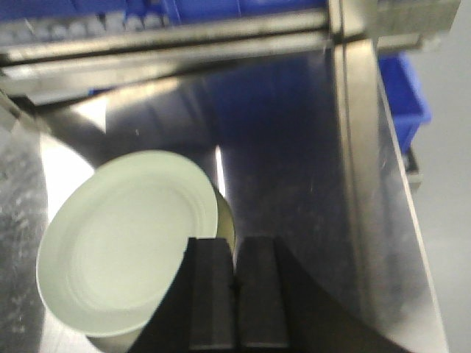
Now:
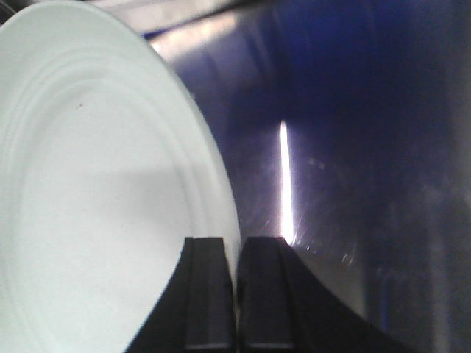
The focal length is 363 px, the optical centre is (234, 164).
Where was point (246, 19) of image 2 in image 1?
[181, 84]
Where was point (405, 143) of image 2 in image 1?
[279, 166]
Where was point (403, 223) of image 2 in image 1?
[275, 216]
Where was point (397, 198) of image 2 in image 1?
[272, 200]
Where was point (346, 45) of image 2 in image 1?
[247, 105]
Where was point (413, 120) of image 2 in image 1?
[284, 153]
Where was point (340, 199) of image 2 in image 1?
[238, 203]
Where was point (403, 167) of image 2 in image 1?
[277, 181]
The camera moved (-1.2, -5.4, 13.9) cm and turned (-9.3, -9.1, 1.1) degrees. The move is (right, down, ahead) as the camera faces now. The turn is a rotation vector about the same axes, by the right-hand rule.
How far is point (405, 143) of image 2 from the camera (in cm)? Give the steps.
Match in image 1: (279, 166)
Lens distortion: small
Without the rotation = (279, 166) rotated by (9.3, 9.1, -1.1) degrees = (340, 104)
Disparity in x = 340 - 405 = -65 px
Pixels from centre = 340 - 234 = 106 px
Depth = (focal length * move right - pixels from centre * move ahead) / disparity = (363 * (-1.2) - 106 * 13.9) / (-65) = (-435.6 - 1473.4) / (-65) = -1909 / (-65) = 29.4 cm
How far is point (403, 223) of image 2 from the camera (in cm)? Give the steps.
Match in image 1: (275, 216)
Lens distortion: small
Without the rotation = (275, 216) rotated by (9.3, 9.1, -1.1) degrees = (335, 156)
Disparity in x = 335 - 403 = -68 px
Pixels from centre = 335 - 234 = 101 px
Depth = (focal length * move right - pixels from centre * move ahead) / disparity = (363 * (-1.2) - 101 * 13.9) / (-68) = (-435.6 - 1403.9) / (-68) = -1839.5 / (-68) = 27.1 cm
